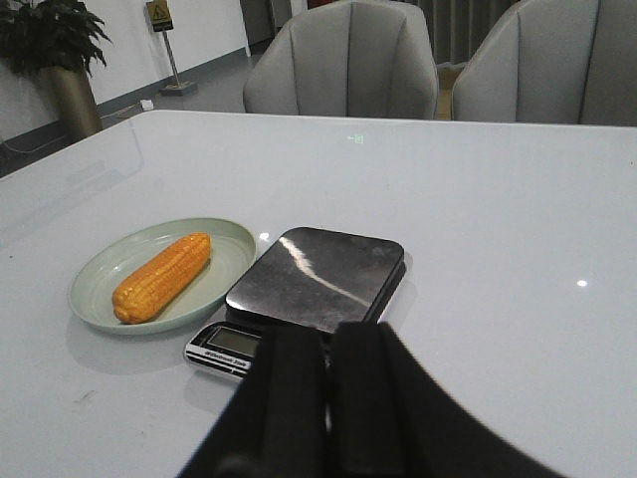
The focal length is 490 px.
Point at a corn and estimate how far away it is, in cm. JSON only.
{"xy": [146, 291], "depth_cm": 47.0}
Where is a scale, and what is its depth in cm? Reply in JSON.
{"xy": [319, 279], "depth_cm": 45.2}
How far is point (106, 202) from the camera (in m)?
0.75
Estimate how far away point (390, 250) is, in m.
0.48
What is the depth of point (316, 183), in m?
0.72
